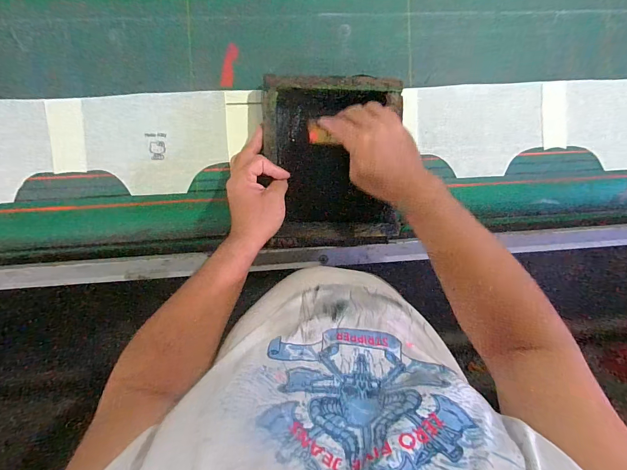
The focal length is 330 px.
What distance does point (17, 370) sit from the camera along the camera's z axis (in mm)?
1046

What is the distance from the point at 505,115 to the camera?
1.858ft

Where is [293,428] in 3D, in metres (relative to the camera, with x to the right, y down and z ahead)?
(-0.015, 0.147, 0.254)

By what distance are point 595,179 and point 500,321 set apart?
1.317 feet

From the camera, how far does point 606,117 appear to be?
57.9 cm

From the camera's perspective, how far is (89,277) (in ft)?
1.833

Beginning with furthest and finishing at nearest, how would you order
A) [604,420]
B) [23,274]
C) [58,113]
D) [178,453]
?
[23,274]
[58,113]
[604,420]
[178,453]

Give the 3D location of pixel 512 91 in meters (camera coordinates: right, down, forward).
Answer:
(0.337, -0.244, 0.566)

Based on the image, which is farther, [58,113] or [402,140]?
[58,113]

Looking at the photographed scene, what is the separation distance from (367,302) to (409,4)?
1.611 feet

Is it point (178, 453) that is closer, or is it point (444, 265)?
point (178, 453)

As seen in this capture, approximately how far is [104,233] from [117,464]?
380mm

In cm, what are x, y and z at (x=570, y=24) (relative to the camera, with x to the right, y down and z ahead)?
(43.4, -35.6, 56.4)

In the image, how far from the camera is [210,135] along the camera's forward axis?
0.526 metres

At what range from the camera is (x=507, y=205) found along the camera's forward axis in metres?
0.596

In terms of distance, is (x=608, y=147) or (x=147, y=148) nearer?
(x=147, y=148)

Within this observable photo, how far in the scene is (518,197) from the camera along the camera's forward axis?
0.592 m

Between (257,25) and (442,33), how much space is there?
0.300 meters

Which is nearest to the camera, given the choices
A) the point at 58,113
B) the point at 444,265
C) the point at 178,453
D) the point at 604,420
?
the point at 178,453

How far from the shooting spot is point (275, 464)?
0.750 feet

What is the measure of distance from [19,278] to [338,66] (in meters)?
0.633

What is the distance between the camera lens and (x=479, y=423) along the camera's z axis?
0.253 m

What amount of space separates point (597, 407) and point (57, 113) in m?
0.759
